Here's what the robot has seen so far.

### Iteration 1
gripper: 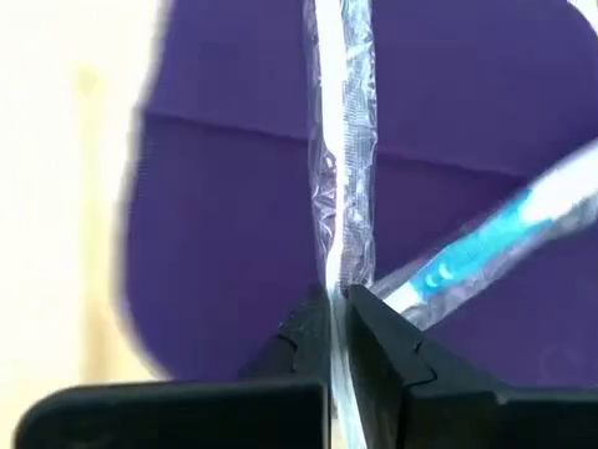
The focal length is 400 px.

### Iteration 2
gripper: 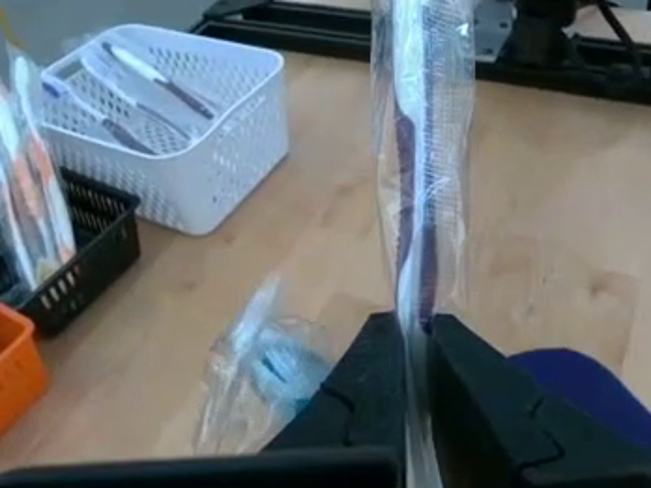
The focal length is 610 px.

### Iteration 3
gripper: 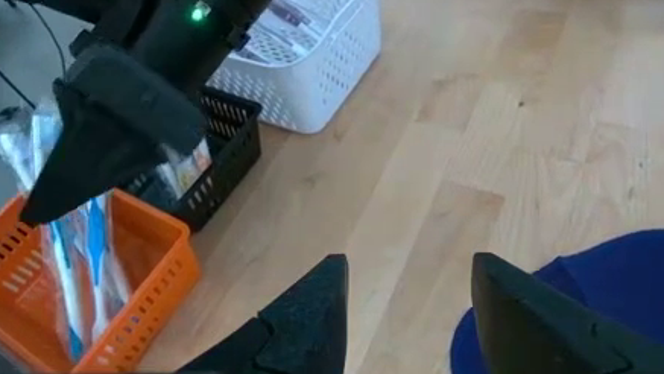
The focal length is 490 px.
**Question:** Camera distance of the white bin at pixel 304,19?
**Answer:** 46.4 cm

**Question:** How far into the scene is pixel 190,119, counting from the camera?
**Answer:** 20.6 cm

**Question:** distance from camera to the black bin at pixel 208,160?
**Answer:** 37.8 cm

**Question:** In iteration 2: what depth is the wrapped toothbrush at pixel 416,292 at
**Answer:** 10.9 cm

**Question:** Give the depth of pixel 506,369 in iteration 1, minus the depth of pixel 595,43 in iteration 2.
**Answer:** -41.3 cm

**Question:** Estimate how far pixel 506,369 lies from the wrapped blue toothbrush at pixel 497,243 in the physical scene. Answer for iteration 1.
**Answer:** 4.6 cm

